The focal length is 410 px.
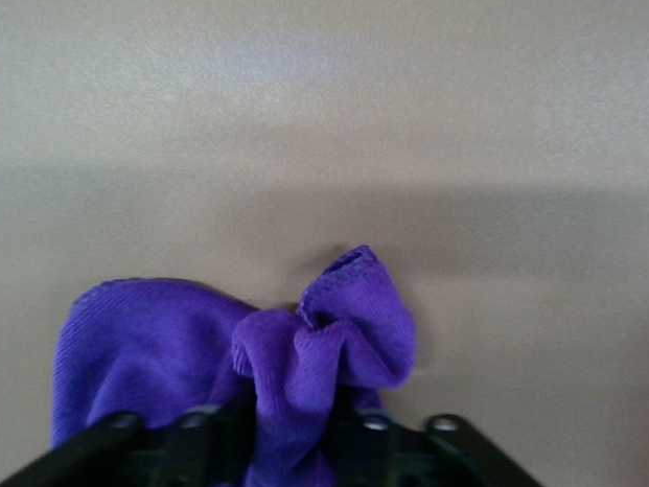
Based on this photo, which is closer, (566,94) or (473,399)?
(566,94)

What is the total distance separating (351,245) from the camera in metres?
0.14

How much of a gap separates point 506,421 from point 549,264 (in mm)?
62

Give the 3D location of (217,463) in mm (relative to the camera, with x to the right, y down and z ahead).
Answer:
(-24, 50, 91)

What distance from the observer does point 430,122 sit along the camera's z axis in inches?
5.16

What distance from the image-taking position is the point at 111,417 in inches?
3.85

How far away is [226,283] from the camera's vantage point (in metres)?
0.15

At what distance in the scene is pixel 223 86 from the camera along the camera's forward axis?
0.13m

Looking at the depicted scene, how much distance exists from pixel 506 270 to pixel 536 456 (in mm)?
76

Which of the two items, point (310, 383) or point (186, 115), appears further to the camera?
point (186, 115)

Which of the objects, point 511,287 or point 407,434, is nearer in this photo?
point 407,434

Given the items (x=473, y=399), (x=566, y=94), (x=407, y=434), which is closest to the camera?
(x=407, y=434)

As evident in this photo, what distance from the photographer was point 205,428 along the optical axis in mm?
95

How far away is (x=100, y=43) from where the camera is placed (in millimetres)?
133

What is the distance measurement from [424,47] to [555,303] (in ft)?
0.32

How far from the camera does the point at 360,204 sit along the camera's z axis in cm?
13.8

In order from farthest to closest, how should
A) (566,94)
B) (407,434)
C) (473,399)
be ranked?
(473,399) > (566,94) > (407,434)

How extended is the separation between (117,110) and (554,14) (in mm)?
144

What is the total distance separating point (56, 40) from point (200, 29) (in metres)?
0.05

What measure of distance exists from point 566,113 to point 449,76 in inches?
1.54

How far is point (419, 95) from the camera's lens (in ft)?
0.43

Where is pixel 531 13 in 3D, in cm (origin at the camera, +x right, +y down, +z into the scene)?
(6.3, -7.0, 12.3)

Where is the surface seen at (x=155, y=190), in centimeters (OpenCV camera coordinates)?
(-6.0, -1.9, 14.2)
